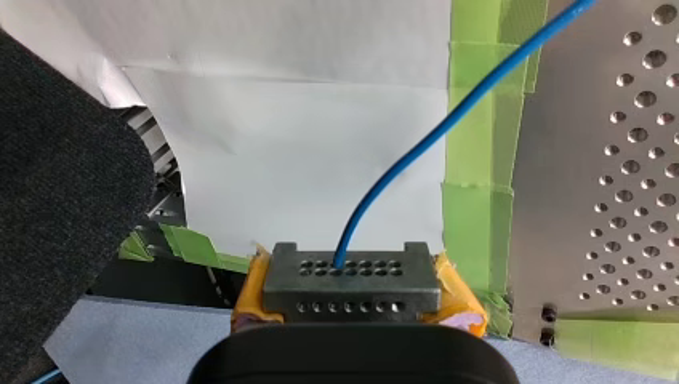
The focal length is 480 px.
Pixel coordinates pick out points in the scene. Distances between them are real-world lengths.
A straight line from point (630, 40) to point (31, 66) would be 42.2 cm long.
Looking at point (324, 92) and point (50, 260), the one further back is point (50, 260).
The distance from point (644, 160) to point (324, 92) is 18.3 cm.
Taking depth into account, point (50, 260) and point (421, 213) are 27.4 cm apart.
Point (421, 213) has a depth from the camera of 33.5 cm.
